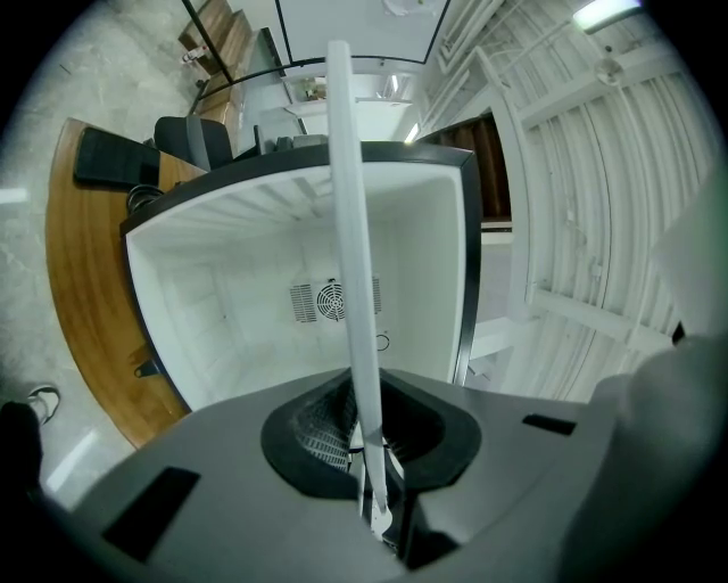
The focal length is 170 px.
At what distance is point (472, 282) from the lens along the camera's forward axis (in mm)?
166

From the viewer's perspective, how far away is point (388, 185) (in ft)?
0.54

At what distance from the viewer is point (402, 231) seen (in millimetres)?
302

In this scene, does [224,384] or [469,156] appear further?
[224,384]

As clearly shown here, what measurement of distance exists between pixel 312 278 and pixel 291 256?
0.204 feet

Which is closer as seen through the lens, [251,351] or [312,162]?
[312,162]

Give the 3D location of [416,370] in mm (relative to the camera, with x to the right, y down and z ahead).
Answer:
(101, 162, 310)

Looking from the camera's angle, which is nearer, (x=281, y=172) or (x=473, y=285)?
(x=281, y=172)

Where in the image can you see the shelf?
(348, 227)

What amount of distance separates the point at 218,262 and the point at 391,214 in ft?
1.23

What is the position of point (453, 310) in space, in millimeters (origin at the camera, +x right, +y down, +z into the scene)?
(98, 25, 178)

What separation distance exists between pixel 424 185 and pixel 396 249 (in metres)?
0.19

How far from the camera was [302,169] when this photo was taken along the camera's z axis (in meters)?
0.12

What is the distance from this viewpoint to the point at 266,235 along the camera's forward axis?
32.0 cm

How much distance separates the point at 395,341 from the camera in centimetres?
40.0

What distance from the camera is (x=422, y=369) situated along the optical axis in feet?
0.92

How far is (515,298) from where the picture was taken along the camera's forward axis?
1373mm

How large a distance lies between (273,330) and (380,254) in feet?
0.98
